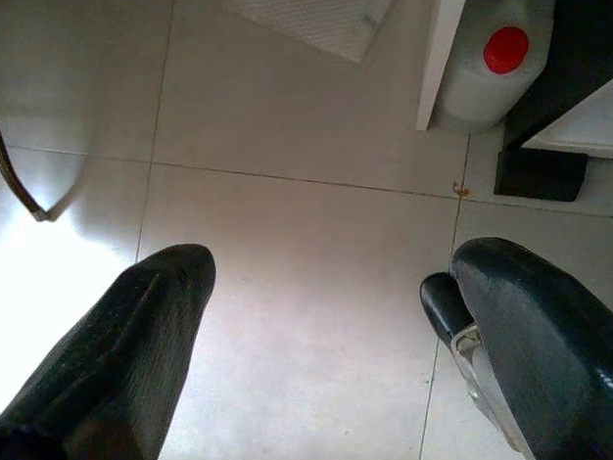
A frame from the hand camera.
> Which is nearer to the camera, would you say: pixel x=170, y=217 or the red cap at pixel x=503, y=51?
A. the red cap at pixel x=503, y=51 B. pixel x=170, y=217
A
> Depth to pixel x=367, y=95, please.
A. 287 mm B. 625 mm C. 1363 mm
B
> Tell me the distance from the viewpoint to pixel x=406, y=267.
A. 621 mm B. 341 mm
A
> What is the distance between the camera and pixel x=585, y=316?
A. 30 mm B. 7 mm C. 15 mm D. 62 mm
D
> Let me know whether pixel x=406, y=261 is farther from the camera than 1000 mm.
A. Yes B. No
B
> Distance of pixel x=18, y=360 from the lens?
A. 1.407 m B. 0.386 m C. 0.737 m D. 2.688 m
C
